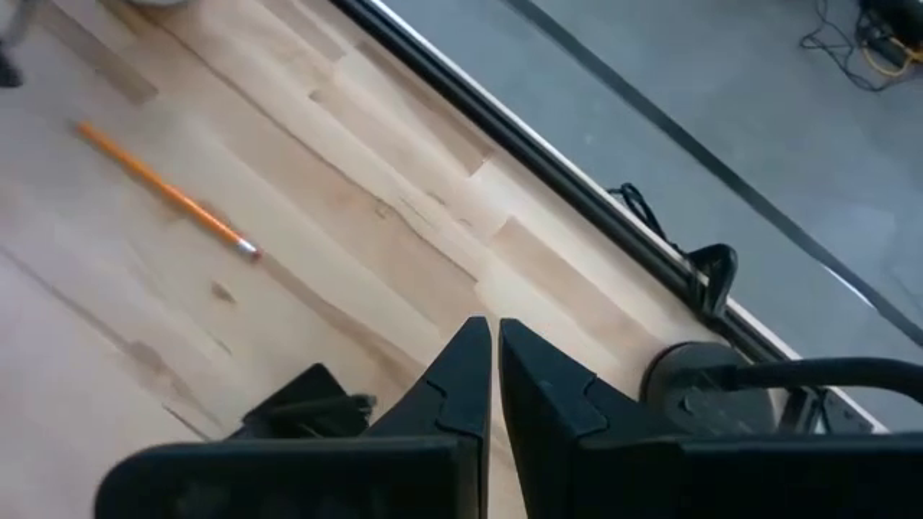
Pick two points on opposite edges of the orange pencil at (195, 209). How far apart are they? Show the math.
True span ≈ 18.1 cm
Edge pixels: (78, 124), (259, 255)
Span in pixels = √((259 - 78)² + (255 - 124)²) = 223 px
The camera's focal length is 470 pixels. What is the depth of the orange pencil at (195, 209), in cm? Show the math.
Depth = focal length · true span / span in pixels = 470 · 18.1 / 223 = 38.1 cm
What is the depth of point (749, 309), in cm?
155.1
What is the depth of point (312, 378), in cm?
35.7
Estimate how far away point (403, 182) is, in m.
0.438
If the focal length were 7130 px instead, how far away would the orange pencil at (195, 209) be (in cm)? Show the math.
Depth = focal length · true span / span in pixels = 7130 · 18.1 / 223 = 578.7 cm
